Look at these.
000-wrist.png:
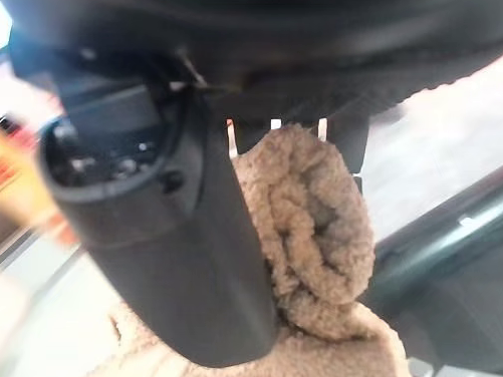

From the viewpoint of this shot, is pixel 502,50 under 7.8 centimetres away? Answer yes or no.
Yes.
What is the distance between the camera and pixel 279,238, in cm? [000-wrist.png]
8.5 centimetres.
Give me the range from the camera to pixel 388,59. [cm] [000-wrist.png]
5.2 centimetres.
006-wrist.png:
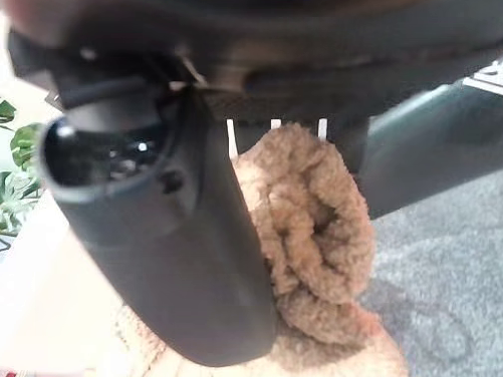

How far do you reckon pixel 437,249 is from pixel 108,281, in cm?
17.1 centimetres.
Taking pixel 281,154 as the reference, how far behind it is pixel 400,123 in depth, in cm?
11.3 centimetres.
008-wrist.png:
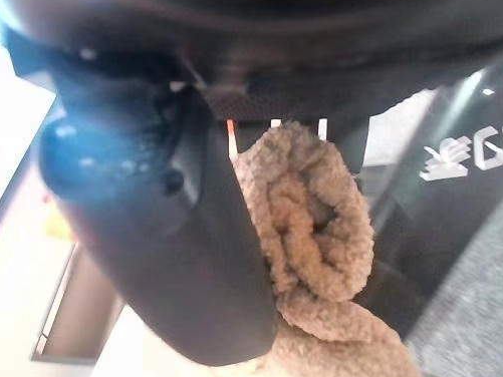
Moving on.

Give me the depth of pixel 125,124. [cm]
5.4 centimetres.
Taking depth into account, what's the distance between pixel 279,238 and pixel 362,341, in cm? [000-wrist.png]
4.1 centimetres.
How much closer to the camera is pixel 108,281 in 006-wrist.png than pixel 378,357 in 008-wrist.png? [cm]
2.3 centimetres.
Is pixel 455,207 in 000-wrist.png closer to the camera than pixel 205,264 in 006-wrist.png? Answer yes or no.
No.
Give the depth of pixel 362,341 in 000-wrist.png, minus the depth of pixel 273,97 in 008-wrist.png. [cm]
2.5 centimetres.
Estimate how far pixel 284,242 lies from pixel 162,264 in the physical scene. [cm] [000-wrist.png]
3.6 centimetres.
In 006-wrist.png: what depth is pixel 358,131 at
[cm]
10.0 centimetres.
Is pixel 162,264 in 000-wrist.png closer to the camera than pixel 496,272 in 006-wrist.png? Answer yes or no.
Yes.
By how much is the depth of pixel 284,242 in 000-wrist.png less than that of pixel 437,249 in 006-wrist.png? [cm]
8.2 centimetres.
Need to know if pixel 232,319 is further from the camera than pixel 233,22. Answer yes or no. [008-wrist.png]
Yes.
